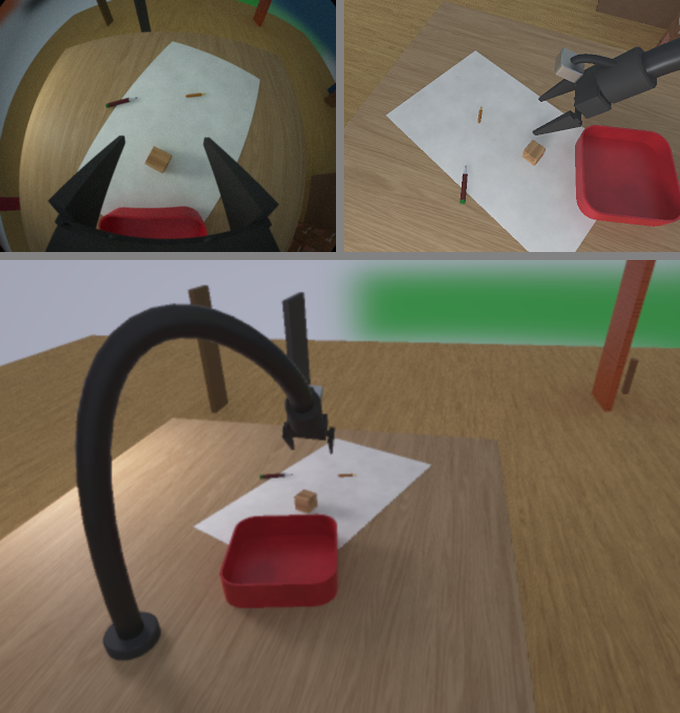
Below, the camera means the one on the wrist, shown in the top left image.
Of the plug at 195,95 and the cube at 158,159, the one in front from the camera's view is the cube.
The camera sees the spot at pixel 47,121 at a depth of 33.7 centimetres.
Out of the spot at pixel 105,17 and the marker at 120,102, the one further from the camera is the spot at pixel 105,17.
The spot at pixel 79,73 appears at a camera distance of 39.0 centimetres.
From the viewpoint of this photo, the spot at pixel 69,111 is 33.8 centimetres away.
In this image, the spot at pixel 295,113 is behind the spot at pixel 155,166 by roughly 5.2 centimetres.
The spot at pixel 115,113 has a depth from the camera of 31.9 centimetres.
